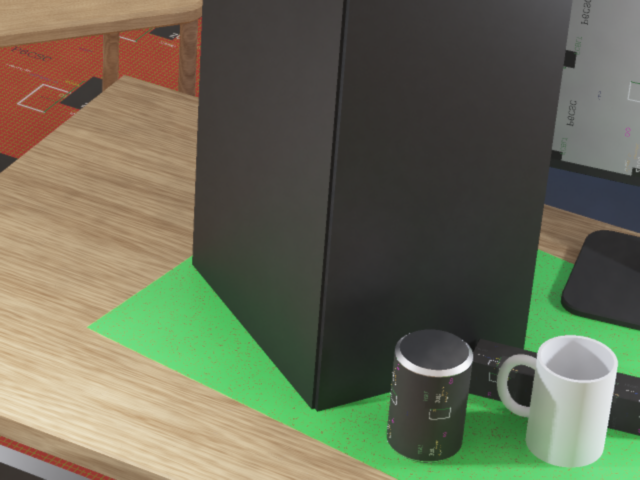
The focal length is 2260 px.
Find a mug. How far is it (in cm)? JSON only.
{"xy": [565, 399], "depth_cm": 213.2}
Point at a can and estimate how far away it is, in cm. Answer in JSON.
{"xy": [429, 395], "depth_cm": 211.7}
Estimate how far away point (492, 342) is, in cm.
227.0
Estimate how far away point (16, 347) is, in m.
2.282
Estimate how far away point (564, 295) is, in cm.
240.5
